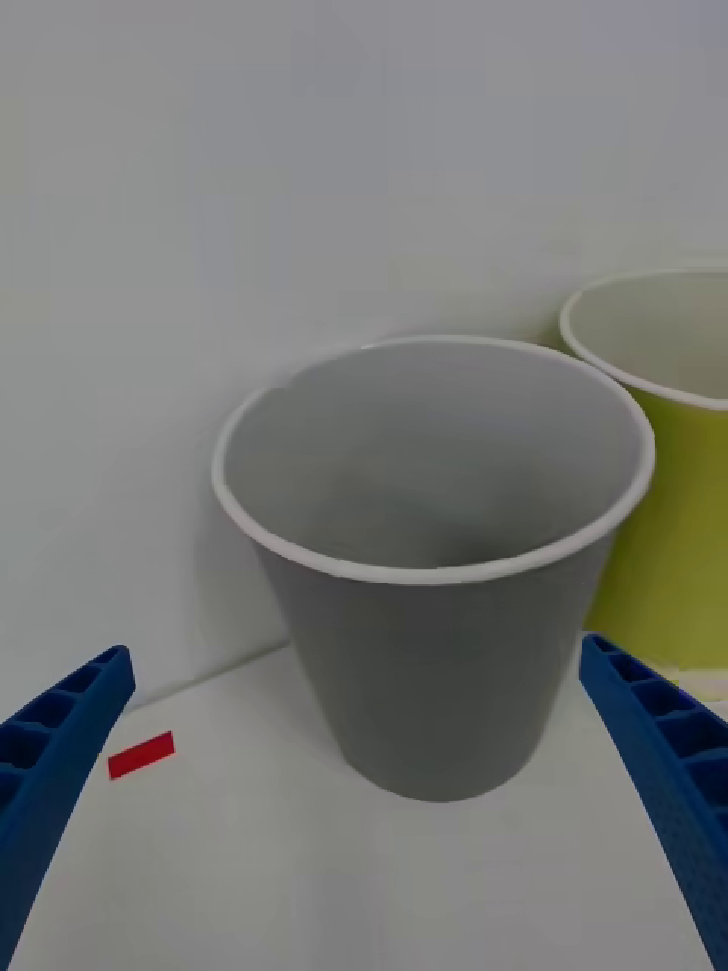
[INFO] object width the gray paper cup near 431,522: 0.186 metres
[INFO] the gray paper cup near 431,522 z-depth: 0.425 metres
